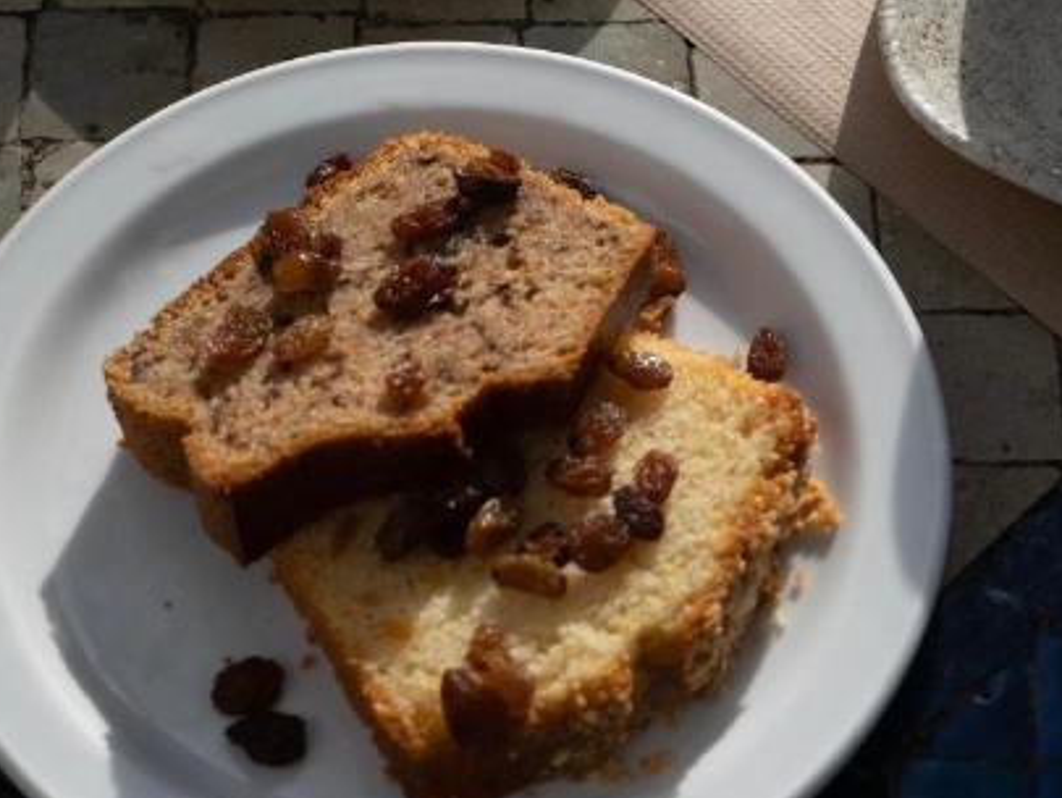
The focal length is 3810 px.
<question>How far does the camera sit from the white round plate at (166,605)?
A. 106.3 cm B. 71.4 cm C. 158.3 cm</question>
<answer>B</answer>
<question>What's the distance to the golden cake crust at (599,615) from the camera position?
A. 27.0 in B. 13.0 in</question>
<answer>A</answer>
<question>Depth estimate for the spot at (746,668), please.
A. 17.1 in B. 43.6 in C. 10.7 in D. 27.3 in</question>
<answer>D</answer>
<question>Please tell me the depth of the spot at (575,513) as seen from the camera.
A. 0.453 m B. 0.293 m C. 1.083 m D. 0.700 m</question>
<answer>D</answer>
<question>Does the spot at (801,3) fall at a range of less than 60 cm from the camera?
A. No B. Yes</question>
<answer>A</answer>
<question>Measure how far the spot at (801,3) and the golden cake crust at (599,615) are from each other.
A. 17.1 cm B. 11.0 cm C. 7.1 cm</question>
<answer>A</answer>
